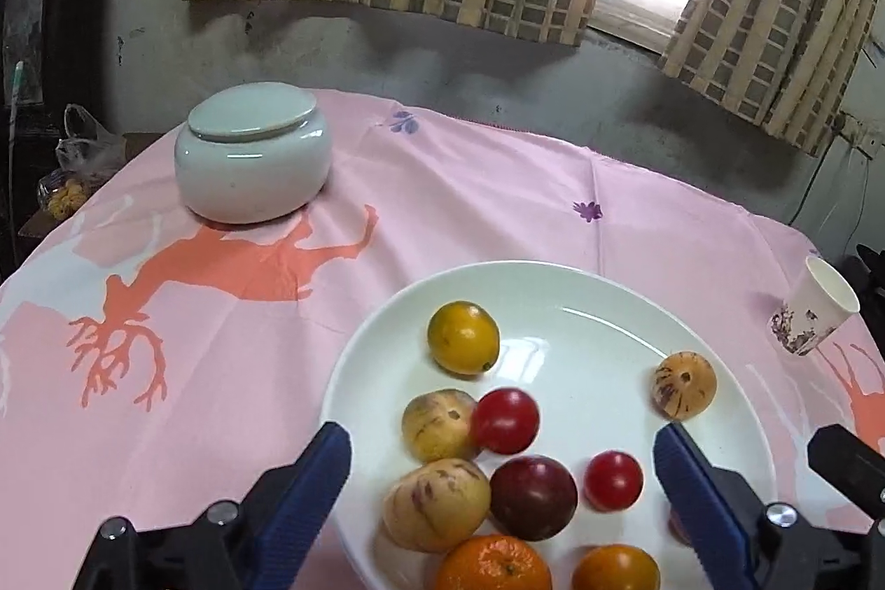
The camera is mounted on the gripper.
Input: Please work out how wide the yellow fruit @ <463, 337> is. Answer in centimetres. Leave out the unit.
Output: 4.0
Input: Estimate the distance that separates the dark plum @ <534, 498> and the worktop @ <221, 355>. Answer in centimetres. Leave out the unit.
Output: 18.8
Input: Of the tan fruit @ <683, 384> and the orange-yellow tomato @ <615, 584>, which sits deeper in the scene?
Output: tan fruit
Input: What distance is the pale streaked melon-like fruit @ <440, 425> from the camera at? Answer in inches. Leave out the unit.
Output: 7.3
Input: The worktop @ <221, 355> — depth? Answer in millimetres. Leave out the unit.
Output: 210
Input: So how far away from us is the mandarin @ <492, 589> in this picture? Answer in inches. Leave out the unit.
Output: 5.1
